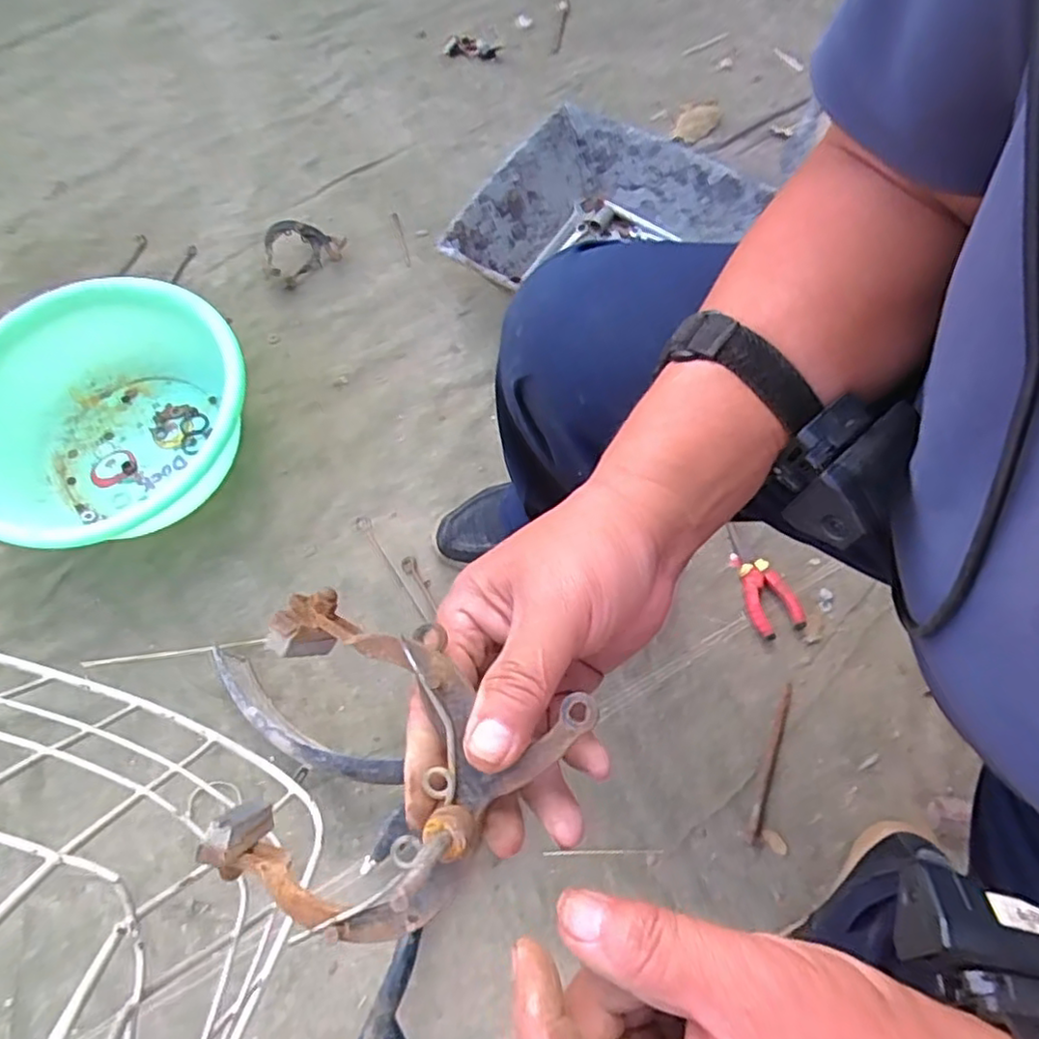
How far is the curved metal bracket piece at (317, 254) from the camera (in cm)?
96.7
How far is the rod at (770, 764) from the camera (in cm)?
70.8
